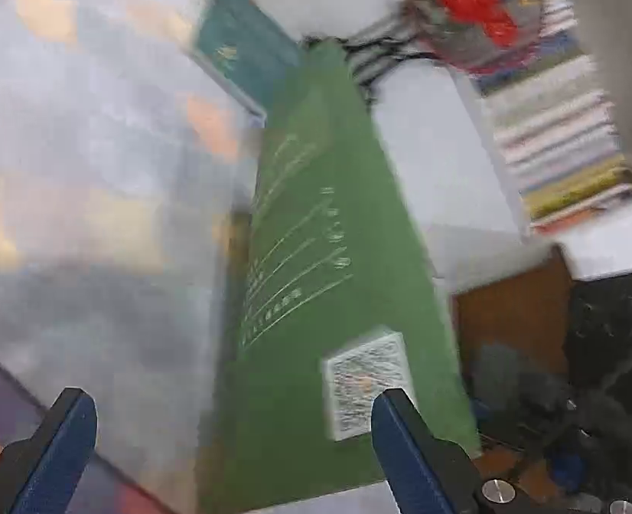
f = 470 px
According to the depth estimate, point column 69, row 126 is 24.5 cm from the camera.
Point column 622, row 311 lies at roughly 18.6 cm from the camera.
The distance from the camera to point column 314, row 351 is 21.2 cm.
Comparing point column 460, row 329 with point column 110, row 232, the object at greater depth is point column 460, row 329.
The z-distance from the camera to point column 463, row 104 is 69.8 cm.
